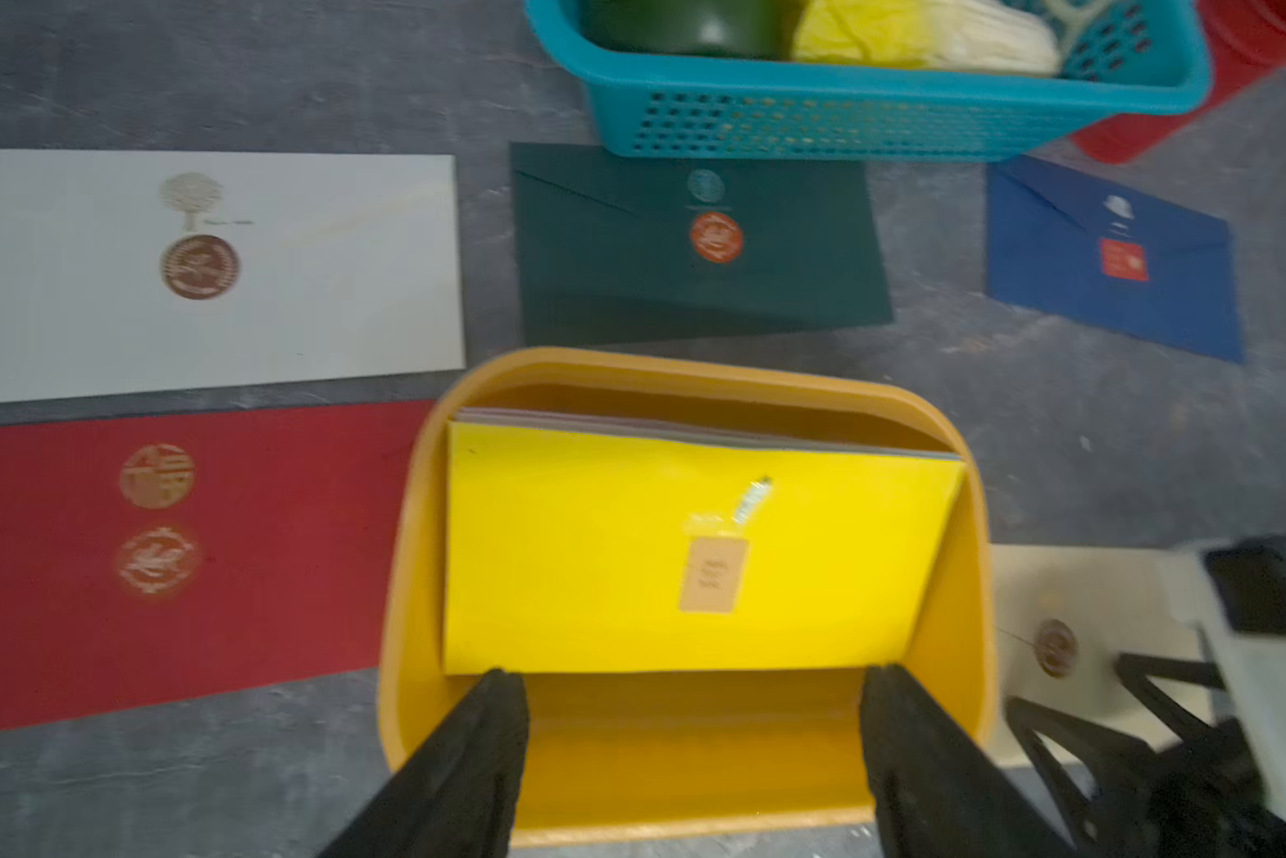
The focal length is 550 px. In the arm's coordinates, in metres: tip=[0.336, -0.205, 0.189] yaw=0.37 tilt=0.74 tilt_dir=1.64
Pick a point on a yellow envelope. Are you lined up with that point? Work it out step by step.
Yellow envelope: pixel (592, 563)
Spot straight below the gripper: (604, 587)
Error right in the picture ≈ -0.005 m
Error up in the picture ≈ 0.009 m
Picture right, in the arm's axes = (cos(yaw), sin(yaw)) = (cos(0.37), sin(0.37)) = (0.932, 0.362)
Picture up, in the arm's axes = (-sin(yaw), cos(yaw)) = (-0.362, 0.932)
Move = error right × picture right + error up × picture up = -0.005 × (0.932, 0.362) + 0.009 × (-0.362, 0.932) = (-0.008, 0.007) m
Target = tip + move = (0.336, -0.205) + (-0.008, 0.007) = (0.328, -0.198) m
Length of the move = √((-0.008)² + 0.007²) = 0.011 m
Lined up (within 0.02 m)? 0.011 < 0.02, so yes
